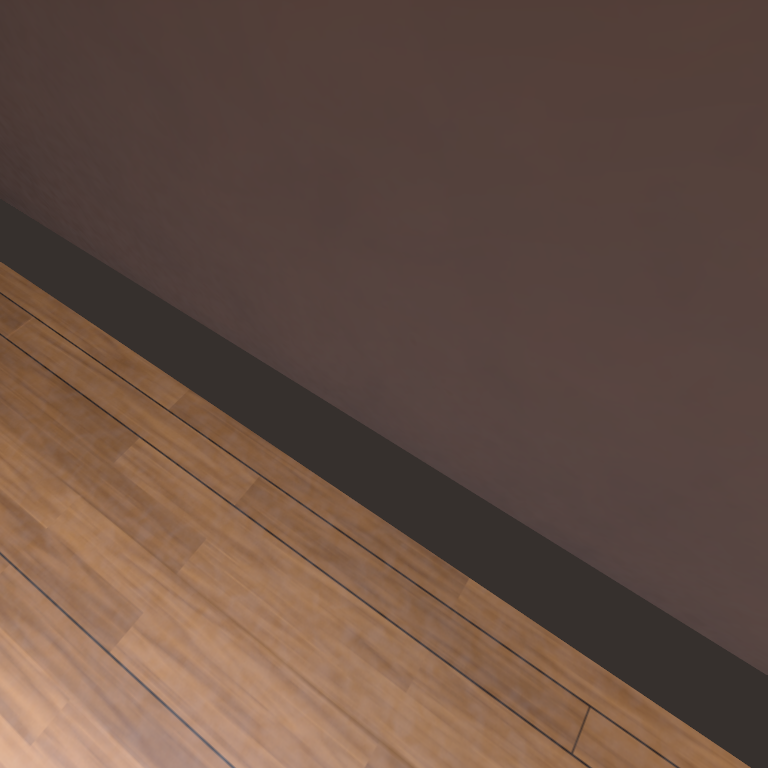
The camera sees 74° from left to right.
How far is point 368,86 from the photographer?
0.806 metres

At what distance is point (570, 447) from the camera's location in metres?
1.207

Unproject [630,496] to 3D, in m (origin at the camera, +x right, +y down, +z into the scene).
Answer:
(0.588, 0.268, 1.211)

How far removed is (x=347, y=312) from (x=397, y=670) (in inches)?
40.20

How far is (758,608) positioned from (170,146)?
184.0 cm

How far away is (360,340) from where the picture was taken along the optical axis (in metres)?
1.413

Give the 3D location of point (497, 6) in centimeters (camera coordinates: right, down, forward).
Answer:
(13.9, -46.1, 62.0)

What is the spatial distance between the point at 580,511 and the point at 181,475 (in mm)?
1276

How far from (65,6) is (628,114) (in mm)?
1196

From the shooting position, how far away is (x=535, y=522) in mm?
1617

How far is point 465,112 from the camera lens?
744 mm

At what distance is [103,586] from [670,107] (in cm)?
178.5

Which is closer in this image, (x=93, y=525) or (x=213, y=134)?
(x=213, y=134)

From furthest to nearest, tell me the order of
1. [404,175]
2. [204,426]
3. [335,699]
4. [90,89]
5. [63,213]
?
1. [63,213]
2. [204,426]
3. [335,699]
4. [90,89]
5. [404,175]

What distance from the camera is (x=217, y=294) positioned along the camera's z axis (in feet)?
5.756

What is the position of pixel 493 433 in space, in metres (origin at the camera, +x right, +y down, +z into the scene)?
(0.294, 0.133, 1.365)

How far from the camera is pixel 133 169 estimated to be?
1.450 m

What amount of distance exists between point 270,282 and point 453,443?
2.373 ft

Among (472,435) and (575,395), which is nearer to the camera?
(575,395)

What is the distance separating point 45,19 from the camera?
1.170 m

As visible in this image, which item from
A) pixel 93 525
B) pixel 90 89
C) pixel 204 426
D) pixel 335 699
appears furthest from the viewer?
pixel 204 426

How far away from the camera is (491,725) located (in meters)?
1.387

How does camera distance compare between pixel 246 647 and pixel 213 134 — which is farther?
pixel 246 647
